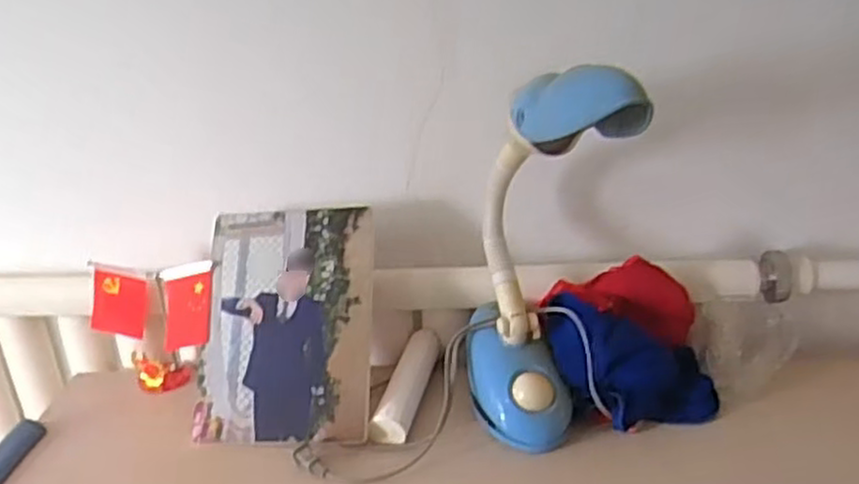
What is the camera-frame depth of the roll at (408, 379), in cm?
81.4
